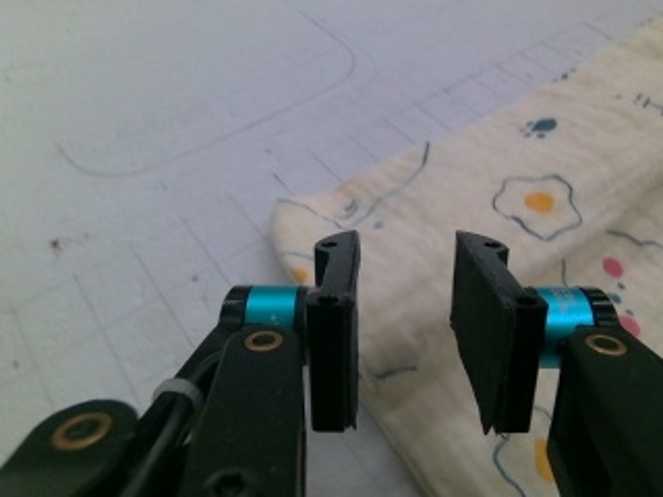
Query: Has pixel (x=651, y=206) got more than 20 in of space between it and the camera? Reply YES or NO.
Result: NO
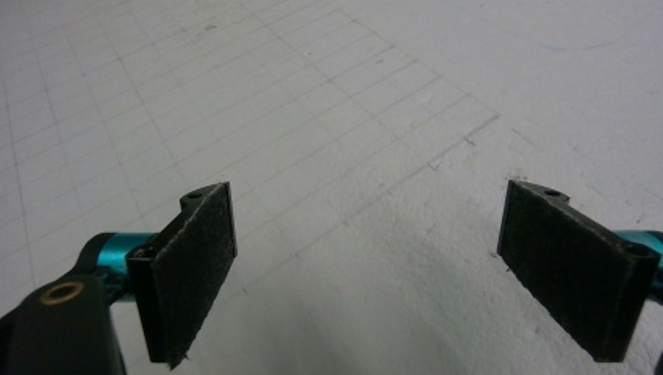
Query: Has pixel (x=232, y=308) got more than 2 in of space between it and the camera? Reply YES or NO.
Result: YES
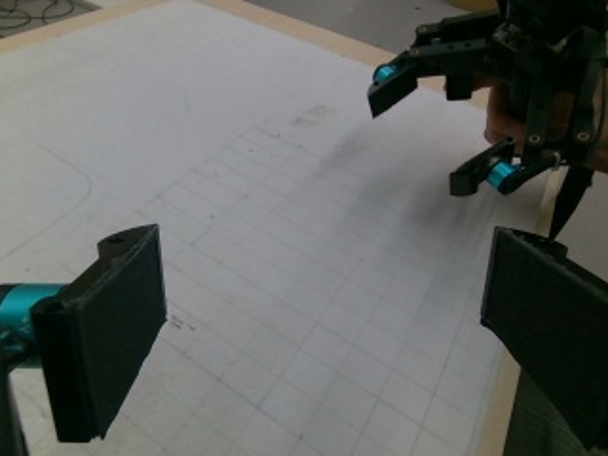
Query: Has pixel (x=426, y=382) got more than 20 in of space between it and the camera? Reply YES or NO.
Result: NO
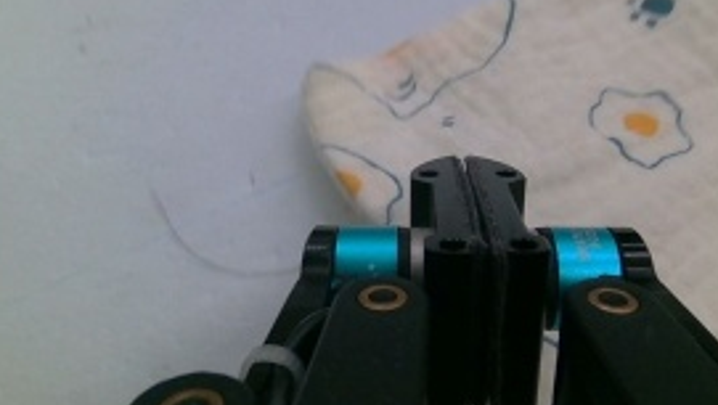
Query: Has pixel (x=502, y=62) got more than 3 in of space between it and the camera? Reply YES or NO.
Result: YES
